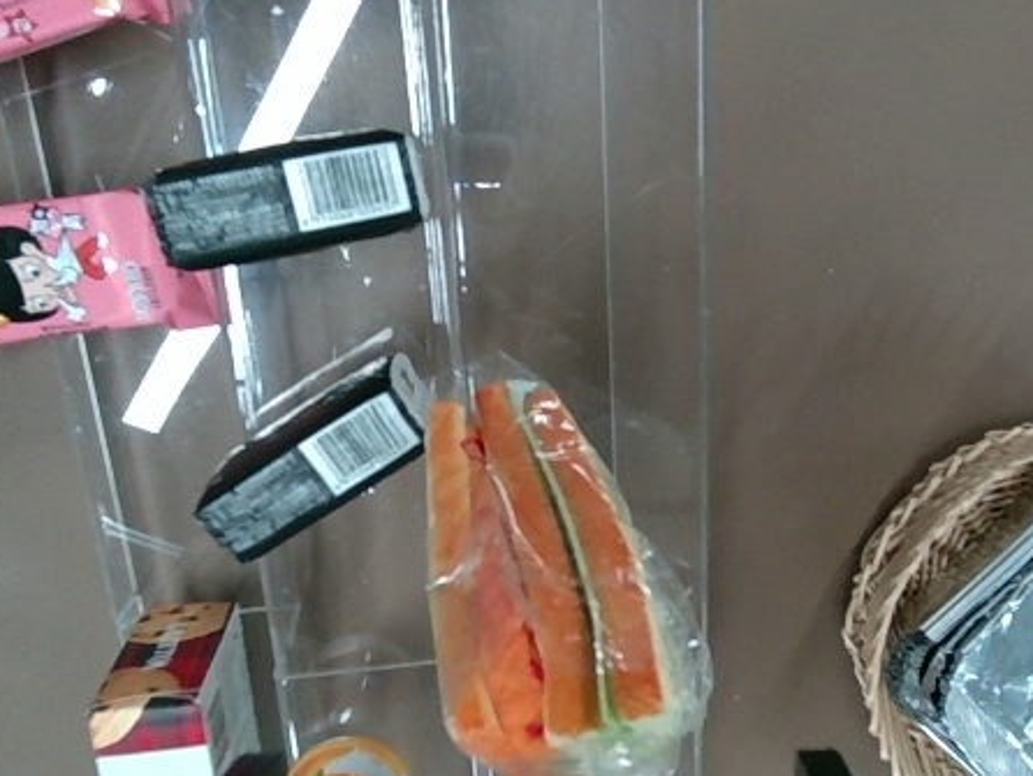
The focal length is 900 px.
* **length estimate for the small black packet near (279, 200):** 2.9 inches
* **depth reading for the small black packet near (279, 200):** 9.9 inches
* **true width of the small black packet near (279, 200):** 1.2 inches
